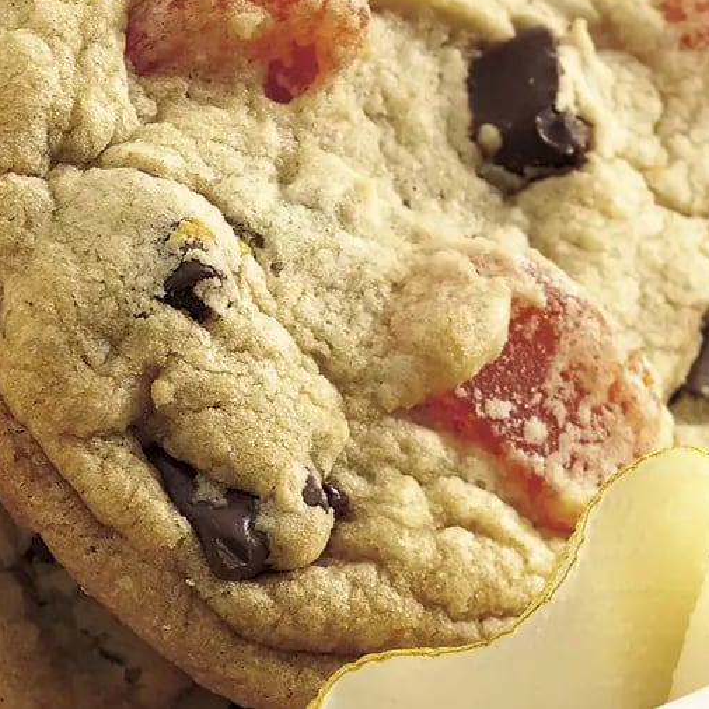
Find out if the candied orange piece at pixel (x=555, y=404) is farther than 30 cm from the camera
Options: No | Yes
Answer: No
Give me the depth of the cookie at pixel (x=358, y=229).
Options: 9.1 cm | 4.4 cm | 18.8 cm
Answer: 18.8 cm
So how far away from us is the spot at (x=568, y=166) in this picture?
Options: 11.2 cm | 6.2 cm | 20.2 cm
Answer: 20.2 cm
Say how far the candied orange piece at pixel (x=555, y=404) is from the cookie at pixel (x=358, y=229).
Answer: 2.0 cm
